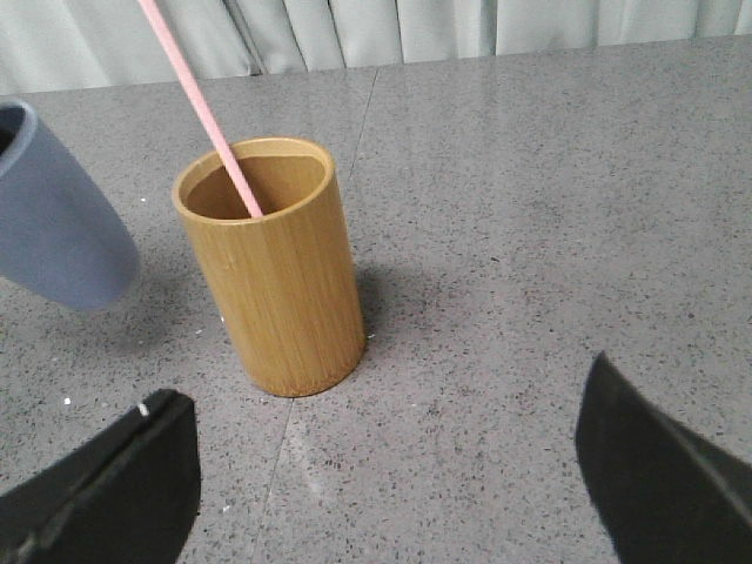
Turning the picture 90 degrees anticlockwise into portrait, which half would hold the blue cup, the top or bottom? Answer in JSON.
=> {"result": "bottom"}
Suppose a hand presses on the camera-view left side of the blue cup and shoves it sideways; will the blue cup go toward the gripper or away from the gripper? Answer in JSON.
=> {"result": "toward the gripper"}
